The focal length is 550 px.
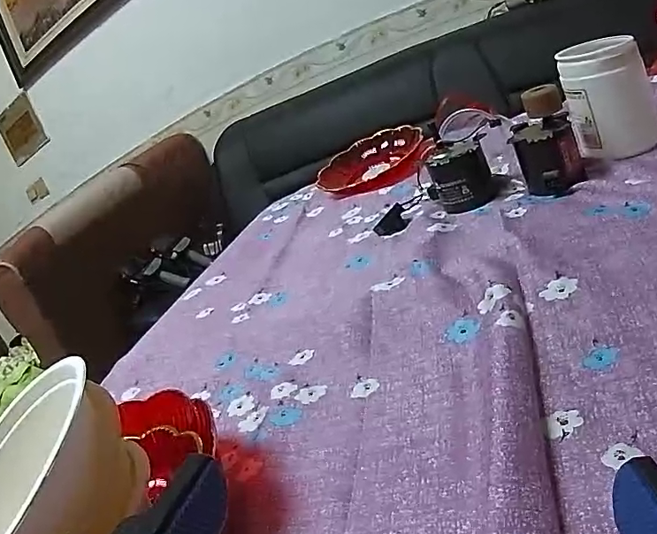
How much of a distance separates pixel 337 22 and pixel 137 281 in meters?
1.07

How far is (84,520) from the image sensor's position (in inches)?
7.97

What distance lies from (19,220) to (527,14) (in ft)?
8.64

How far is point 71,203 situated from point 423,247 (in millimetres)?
1378

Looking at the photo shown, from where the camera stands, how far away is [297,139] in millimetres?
1705

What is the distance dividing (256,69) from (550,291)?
1796mm

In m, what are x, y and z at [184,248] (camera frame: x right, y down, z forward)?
(-0.444, -0.059, 1.630)

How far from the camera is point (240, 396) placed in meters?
0.40

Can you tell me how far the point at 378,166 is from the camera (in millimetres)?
776

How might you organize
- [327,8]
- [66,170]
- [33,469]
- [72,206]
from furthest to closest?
[66,170] > [327,8] > [72,206] > [33,469]

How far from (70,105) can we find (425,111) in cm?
163.8

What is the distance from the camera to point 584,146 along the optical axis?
47.0 cm

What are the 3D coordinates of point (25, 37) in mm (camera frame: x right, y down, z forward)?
(-1444, -1067, 2080)

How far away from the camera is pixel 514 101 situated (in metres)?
1.42

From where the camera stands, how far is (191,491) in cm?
10.2

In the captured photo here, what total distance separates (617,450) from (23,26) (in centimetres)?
271.0

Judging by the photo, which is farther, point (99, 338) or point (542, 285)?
point (99, 338)

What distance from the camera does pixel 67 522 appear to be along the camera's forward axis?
195 millimetres

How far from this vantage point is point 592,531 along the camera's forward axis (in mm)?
170

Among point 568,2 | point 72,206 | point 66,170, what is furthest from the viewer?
point 66,170

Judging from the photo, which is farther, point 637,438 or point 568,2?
point 568,2

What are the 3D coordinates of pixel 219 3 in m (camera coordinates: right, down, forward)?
(-0.430, -0.967, 1.819)

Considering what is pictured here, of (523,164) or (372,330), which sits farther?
(523,164)
